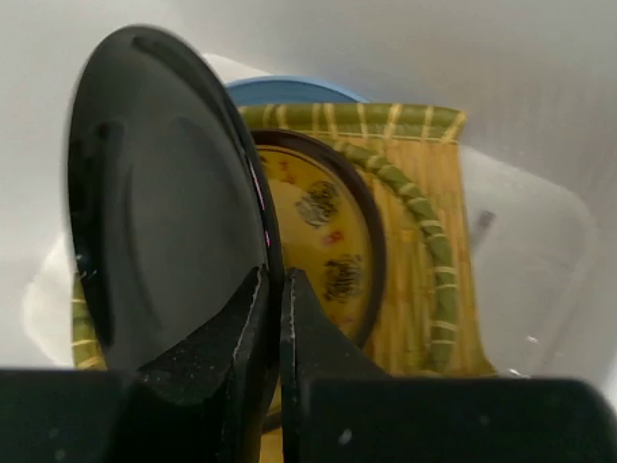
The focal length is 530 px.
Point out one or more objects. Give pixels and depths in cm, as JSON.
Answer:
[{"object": "white rectangular plastic bin", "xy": [517, 12], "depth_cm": 18.0}, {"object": "glossy black round plate", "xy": [158, 202], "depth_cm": 20.3}, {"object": "gold-patterned dark-rimmed plate", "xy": [321, 243], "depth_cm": 24.0}]

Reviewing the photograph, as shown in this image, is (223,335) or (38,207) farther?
(38,207)

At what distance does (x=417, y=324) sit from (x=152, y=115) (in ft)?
0.419

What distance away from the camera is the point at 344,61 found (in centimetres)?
27.2

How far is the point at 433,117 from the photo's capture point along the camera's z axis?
25.1cm

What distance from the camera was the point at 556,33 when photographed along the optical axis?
0.177 meters

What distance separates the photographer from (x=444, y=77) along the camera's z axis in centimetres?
23.5

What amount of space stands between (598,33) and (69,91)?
29.0cm

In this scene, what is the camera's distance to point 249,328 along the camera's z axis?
99 millimetres

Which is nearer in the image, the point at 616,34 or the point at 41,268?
the point at 616,34

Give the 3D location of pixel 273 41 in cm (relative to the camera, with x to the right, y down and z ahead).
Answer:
(-2.0, -10.8, 29.8)

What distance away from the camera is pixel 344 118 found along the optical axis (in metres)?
0.261

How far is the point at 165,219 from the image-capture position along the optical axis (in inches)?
7.98

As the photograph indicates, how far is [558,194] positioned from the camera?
26.0cm

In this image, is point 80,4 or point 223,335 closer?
point 223,335

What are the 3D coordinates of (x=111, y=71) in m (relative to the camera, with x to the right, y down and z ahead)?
(-0.071, -0.057, 0.187)

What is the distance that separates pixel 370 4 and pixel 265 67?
0.122 meters

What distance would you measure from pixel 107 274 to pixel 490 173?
0.191 m
